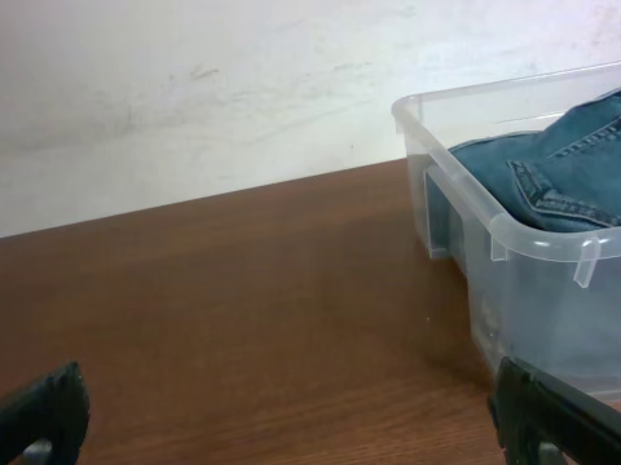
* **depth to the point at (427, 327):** 339 millimetres
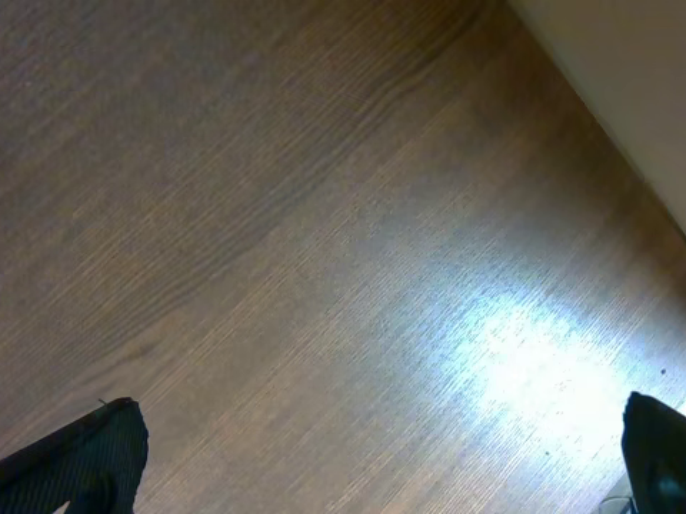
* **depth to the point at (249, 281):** 340 millimetres
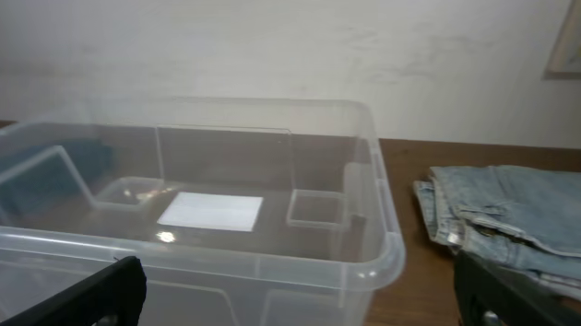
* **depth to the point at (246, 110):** 404 millimetres
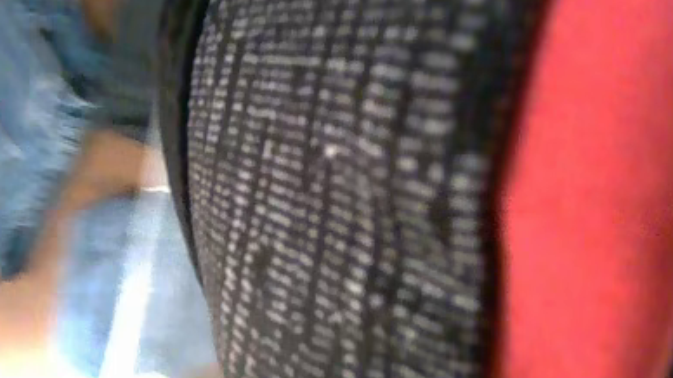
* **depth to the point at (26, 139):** 515 millimetres
